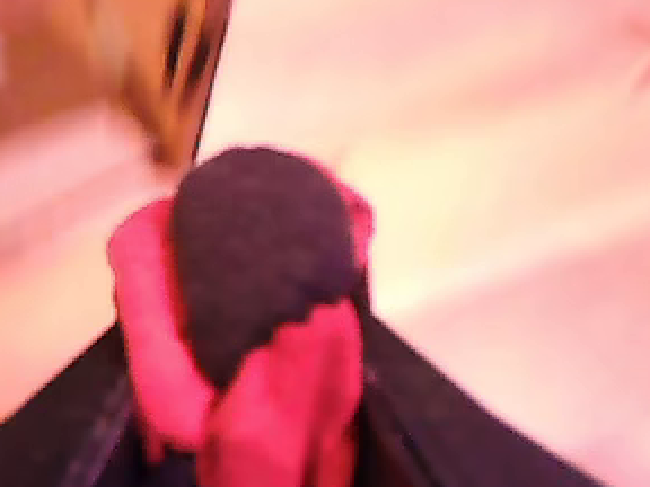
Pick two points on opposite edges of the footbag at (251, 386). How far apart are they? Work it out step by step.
Physical span ≈ 2.3 cm
Edges: (132, 382), (362, 391)
Apparent span = √((362 - 132)² + (391 - 382)²) = 230 px
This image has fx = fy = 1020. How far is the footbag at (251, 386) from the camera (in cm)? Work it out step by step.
Distance from the camera = focal length · physical span / apparent span = 1020 · 2.3 / 230 = 10.2 cm
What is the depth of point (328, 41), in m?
0.31
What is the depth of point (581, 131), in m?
0.30
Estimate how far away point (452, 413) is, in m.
0.09
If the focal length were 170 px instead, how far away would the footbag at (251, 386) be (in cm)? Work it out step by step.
Distance from the camera = focal length · physical span / apparent span = 170 · 2.3 / 230 = 1.7 cm
